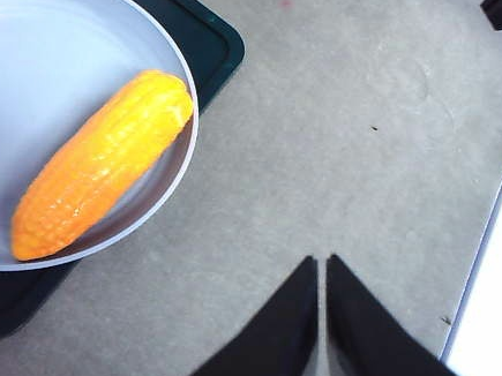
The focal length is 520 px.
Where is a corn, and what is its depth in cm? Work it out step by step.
Location: (122, 140)
Edges: (13, 254), (178, 80)
Apparent size = sqrt((178 - 13)^2 + (254 - 80)^2) = 240 px
Physical size ≈ 13.6 cm
Distance = focal length * physical size / apparent size = 520 * 13.6 / 240 = 29.5 cm
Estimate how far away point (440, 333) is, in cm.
40.2
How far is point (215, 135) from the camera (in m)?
0.396
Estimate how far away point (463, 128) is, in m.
0.490
